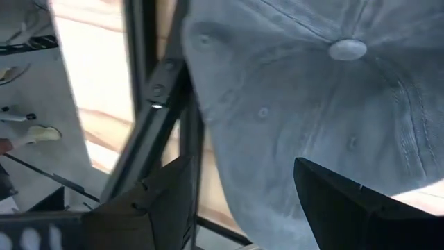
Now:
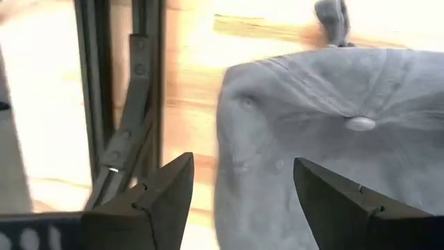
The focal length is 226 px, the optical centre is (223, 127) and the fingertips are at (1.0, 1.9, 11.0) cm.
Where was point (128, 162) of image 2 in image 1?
[172, 97]
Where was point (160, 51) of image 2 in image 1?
out of view
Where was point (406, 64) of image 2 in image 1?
out of view
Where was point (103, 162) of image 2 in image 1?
[145, 96]
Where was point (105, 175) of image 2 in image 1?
[148, 111]
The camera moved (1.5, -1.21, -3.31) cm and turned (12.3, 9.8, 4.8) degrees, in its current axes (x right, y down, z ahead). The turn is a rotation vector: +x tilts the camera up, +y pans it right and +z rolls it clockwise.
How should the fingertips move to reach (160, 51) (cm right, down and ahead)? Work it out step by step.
Match in image 1: out of view, so can't triangulate
Estimated depth ≈ 21.2 cm
Right of the camera = (x − centre x) × depth ÷ focal length = (160 − 223) × 21.2 ÷ 226 = -5.9 cm
Down from the camera = (y − centre y) × depth ÷ focal length = (51 − 127) × 21.2 ÷ 226 = -7.1 cm
From the fingertips = (right, down, depth) − fingertips = (-5.9, -7.1, 21.2) − (1.0, 1.9, 11.0) = (-6.9, -9.0, 10.2) cm
If I closed now, would that point be between the fingertips? no
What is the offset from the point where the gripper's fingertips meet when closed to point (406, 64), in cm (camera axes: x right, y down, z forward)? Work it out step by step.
Match in image 1: out of view, so can't triangulate
Estimated depth ≈ 16.8 cm
Right of the camera ≈ 13.8 cm
Down from the camera ≈ -4.7 cm
From the fingertips = (right, down, depth) − fingertips = (13.8, -4.7, 16.8) − (1.0, 1.9, 11.0) = (12.8, -6.6, 5.8) cm
If I closed now, would that point be between the fingertips? no
